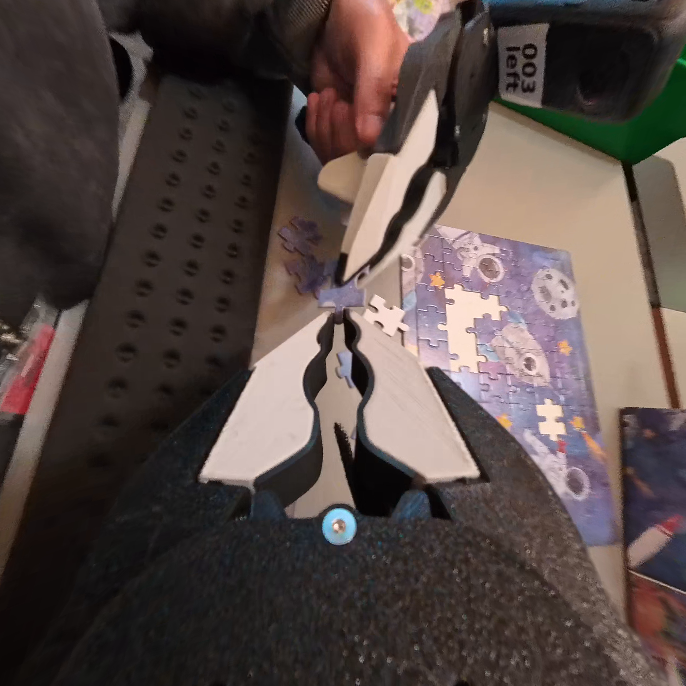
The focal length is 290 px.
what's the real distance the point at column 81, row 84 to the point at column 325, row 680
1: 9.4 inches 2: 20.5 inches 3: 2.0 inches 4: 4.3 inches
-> 1: 9.4 inches
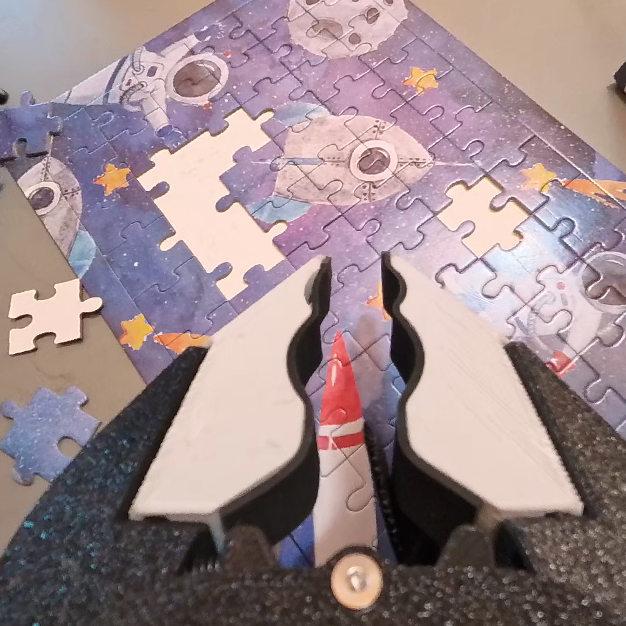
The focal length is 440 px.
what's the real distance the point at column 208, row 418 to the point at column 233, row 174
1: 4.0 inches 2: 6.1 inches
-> 2: 6.1 inches
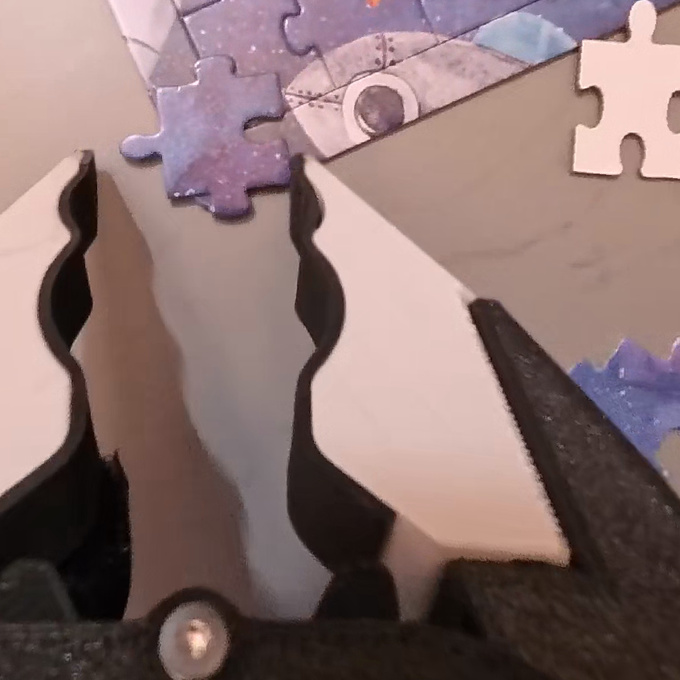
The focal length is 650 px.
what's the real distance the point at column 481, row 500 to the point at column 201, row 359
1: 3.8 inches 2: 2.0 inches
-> 1: 3.8 inches
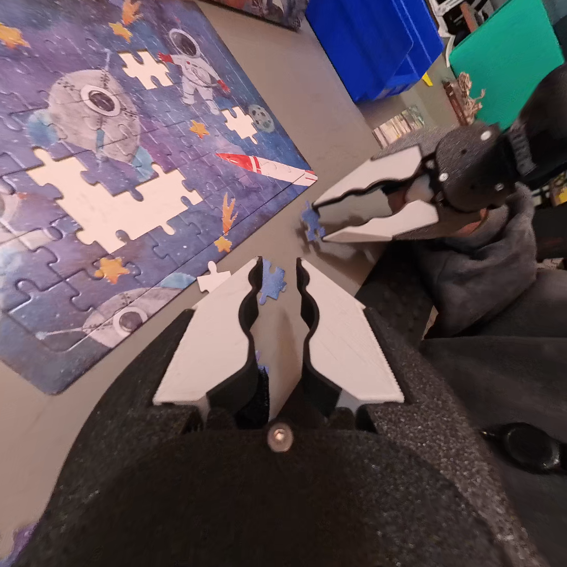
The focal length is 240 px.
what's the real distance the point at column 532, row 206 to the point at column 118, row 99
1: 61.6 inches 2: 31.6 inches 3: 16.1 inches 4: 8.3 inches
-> 3: 16.1 inches
